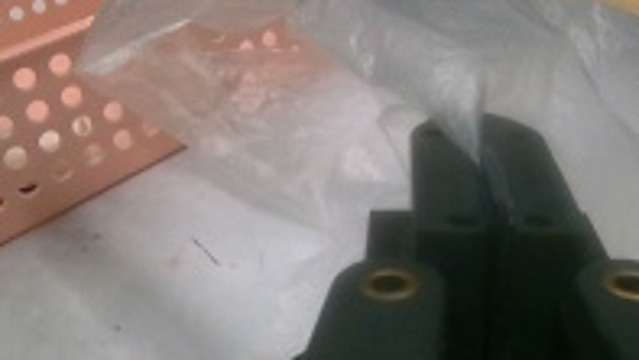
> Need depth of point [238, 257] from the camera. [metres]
roughly 0.301 m
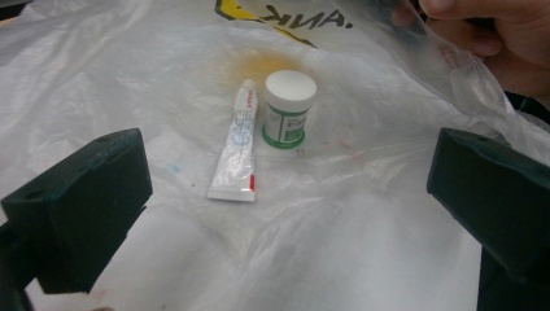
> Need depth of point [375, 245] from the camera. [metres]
roughly 0.196 m
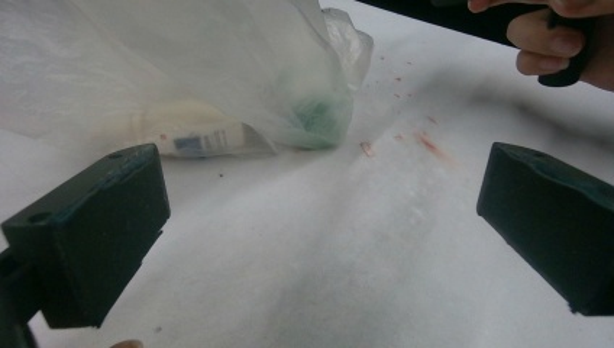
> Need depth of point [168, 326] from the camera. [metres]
roughly 0.121 m
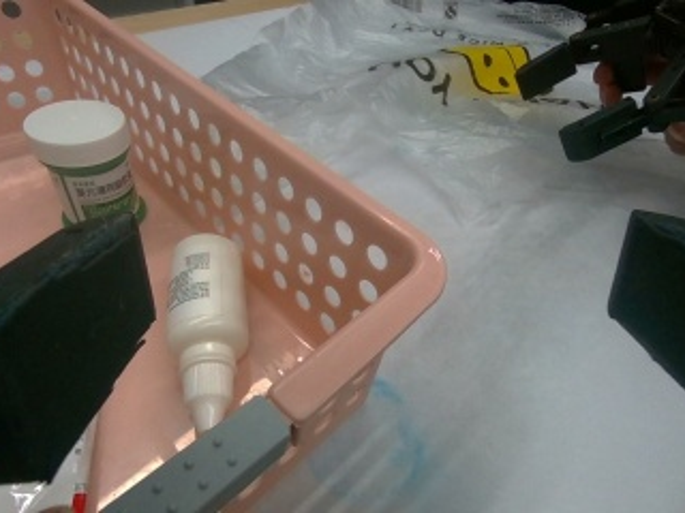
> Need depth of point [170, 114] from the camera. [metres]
roughly 0.207 m
